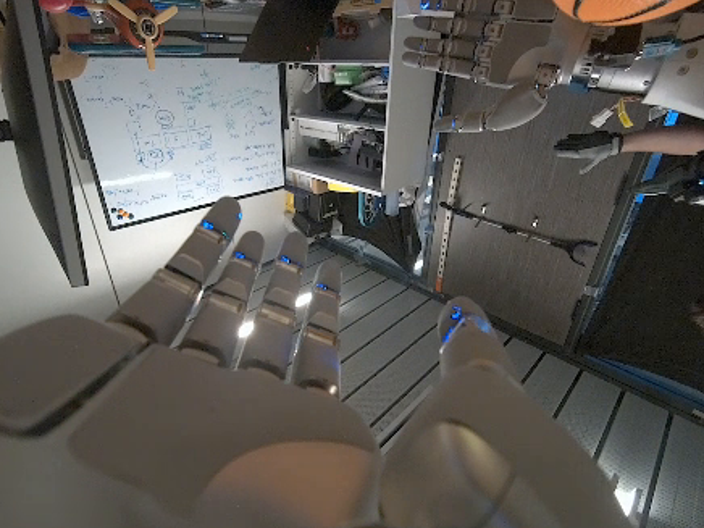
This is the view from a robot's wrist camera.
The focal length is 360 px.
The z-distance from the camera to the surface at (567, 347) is 2.30 m.
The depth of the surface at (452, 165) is 2.34 m.
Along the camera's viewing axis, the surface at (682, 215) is 1.81 m out.
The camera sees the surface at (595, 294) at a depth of 2.10 m.
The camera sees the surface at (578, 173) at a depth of 1.97 m.
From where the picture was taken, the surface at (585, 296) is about 2.13 m away.
